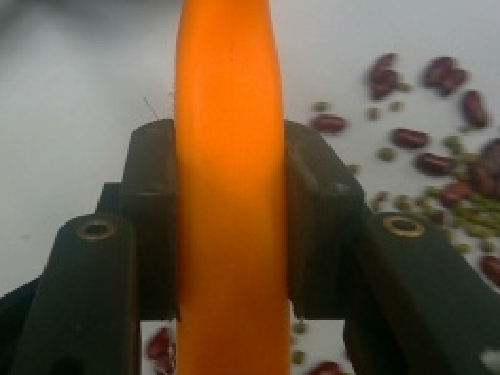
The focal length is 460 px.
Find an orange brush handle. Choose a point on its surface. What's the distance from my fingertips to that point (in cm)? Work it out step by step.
Where the fingertips would meet: at (224, 189), depth ≈ 11.2 cm
Orange brush handle: at (229, 138), depth ≈ 7.8 cm
Ahead = object depth - fingertip depth = 7.8 - 11.2 = -3.4 cm
Right of the fingertips ≈ -0.2 cm
Down from the fingertips ≈ -1.1 cm
Distance = √(ahead² + right² + down²) = √((-3.4)² + (-0.2)² + (-1.1)²) = 3.6 cm
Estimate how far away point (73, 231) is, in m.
0.073
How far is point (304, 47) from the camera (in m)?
0.220
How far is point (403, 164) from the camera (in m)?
0.194
